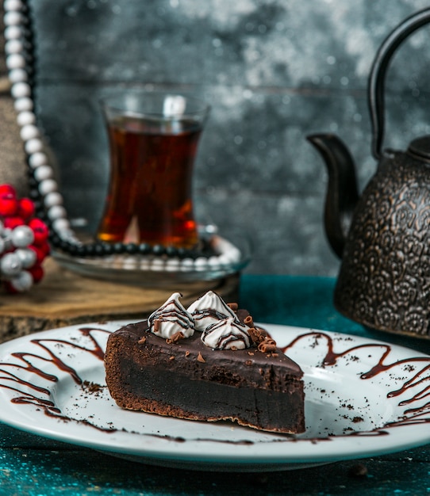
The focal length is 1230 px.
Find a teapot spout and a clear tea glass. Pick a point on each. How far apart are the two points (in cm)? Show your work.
Teapot spout: pixel (337, 188), depth ≈ 73.9 cm
Clear tea glass: pixel (151, 169), depth ≈ 77.6 cm
Gap across the image ≈ 11.5 cm
Depth gap = 77.6 - 73.9 = 3.7 cm
Distance = √(gap across the image² + depth gap²) = √(11.5² + 3.7²) = 12.1 cm
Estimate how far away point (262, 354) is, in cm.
57.6
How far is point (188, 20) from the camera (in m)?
0.886
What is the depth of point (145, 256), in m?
0.769
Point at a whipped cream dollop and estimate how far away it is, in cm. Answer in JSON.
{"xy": [209, 310], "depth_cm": 60.1}
